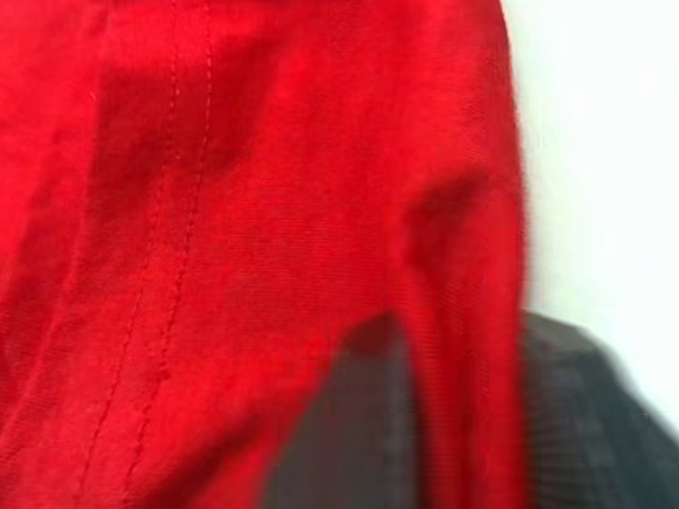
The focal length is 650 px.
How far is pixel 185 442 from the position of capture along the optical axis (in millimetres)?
87

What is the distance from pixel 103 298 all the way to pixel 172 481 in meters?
0.030

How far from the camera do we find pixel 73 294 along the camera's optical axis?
100 millimetres

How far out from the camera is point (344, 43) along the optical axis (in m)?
0.114

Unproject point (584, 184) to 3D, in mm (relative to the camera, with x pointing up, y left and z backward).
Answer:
(12, -40, -105)

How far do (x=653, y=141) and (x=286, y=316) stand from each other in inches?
2.63

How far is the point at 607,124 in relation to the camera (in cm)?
10.9

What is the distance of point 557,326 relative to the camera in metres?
0.081

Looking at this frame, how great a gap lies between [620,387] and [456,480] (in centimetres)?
2.3

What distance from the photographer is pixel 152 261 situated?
0.101m

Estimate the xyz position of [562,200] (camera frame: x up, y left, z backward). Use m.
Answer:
(0.009, -0.037, -0.105)

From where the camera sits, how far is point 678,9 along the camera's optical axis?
117 mm

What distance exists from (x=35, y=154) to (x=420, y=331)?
77 mm

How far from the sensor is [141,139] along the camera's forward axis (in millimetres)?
108

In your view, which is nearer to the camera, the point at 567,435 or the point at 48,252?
the point at 567,435

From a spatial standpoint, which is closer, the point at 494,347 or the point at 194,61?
the point at 494,347

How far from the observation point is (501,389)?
0.078 metres

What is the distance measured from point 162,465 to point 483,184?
5.8 cm

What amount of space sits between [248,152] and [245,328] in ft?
0.096

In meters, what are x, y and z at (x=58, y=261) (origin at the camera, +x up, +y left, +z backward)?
(-0.001, 0.044, -0.105)

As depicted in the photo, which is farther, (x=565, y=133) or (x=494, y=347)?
(x=565, y=133)
